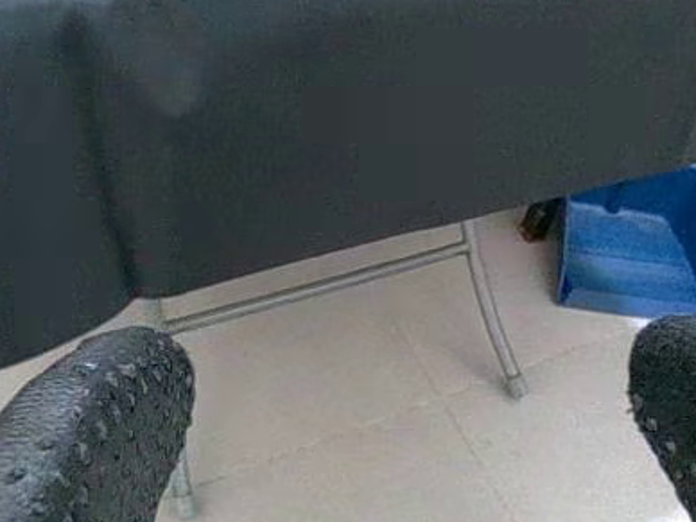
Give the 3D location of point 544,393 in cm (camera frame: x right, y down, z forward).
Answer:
(26.1, 17.6, 95.4)

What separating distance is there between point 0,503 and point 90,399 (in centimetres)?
1.6

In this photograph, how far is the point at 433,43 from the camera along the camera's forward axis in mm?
291

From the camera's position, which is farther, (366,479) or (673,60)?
(366,479)

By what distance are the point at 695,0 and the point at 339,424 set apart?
2.234 ft

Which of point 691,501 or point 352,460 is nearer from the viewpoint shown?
point 691,501

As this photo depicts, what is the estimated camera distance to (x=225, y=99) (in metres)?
0.277

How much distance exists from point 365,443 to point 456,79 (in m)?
0.660

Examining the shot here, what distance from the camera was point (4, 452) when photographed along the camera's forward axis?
66mm

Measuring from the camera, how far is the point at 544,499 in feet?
2.860

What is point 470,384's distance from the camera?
3.126ft

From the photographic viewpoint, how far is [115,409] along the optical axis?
0.077 m

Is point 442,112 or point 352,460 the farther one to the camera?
point 352,460

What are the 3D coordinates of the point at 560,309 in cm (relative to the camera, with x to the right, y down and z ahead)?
(30.6, 6.9, 103.7)

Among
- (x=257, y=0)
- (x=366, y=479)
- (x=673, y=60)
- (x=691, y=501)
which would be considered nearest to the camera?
(x=691, y=501)

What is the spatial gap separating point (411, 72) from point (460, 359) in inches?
28.34

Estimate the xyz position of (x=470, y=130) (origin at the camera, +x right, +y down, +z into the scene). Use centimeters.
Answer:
(5.6, -6.0, 33.4)

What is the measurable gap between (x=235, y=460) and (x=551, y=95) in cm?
65.7

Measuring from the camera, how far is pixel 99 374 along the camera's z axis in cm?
8.0

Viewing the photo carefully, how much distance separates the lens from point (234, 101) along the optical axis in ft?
0.915

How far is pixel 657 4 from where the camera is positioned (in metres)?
0.323

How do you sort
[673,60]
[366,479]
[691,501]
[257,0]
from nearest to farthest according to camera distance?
[691,501]
[257,0]
[673,60]
[366,479]

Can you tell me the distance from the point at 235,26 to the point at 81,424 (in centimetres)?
21.5
